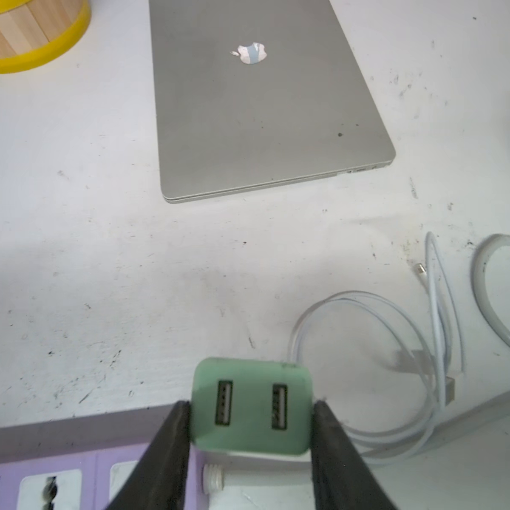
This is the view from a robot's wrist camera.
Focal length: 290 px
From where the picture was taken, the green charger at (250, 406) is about 0.092 metres away.
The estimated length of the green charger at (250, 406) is 0.039 metres.
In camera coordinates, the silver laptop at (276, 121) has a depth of 0.280 metres.
